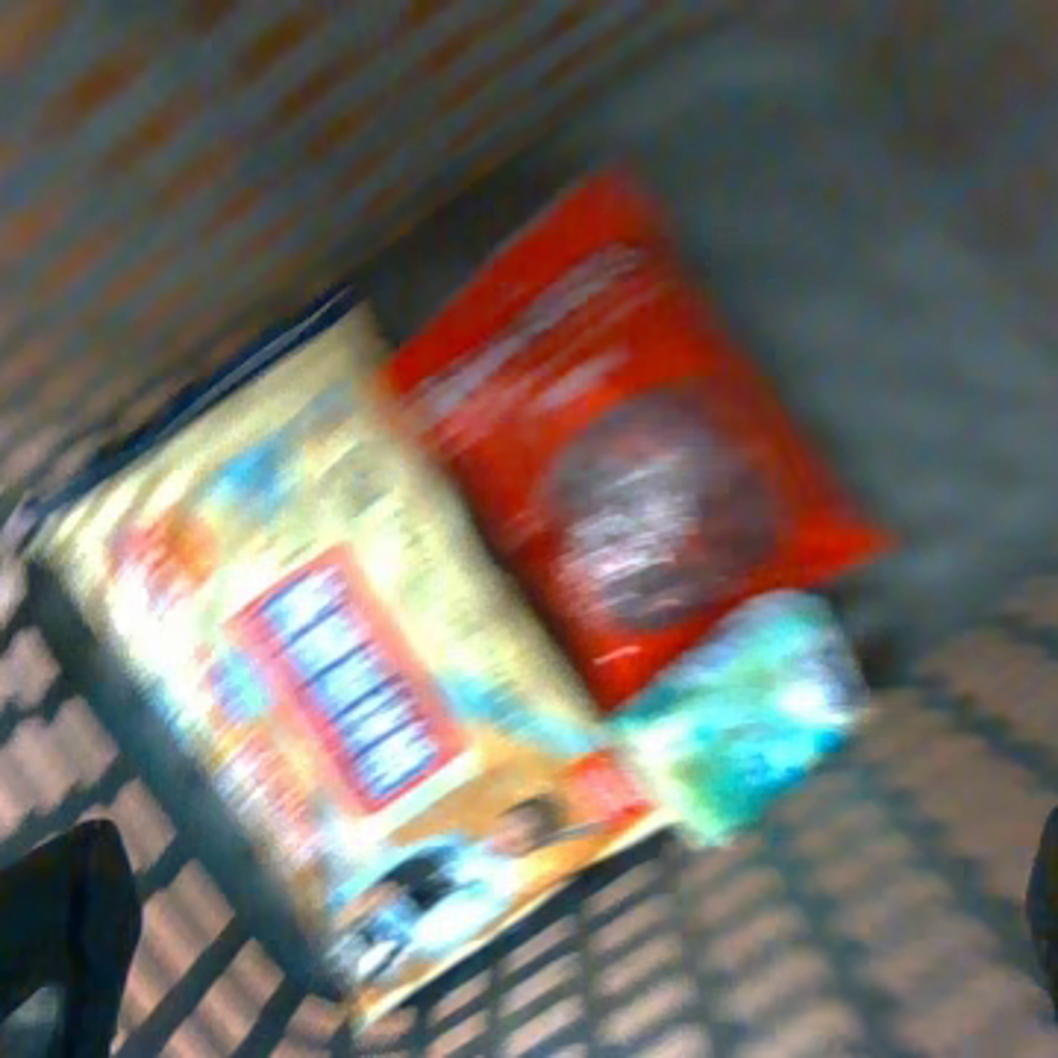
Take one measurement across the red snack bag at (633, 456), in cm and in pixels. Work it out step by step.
Actual size ≈ 14.5 cm
Endpoints: (499, 253), (731, 604)
Size in the image = √((731 - 499)² + (604 - 253)²) = 421 px
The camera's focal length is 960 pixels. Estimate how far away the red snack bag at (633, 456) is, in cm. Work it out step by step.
Depth = focal length × actual size / size in the image = 960 × 14.5 / 421 = 33.1 cm
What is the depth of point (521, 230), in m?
0.335
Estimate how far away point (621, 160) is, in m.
0.355
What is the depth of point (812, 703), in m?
0.324
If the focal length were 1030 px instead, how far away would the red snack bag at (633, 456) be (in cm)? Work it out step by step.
Depth = focal length × actual size / size in the image = 1030 × 14.5 / 421 = 35.5 cm
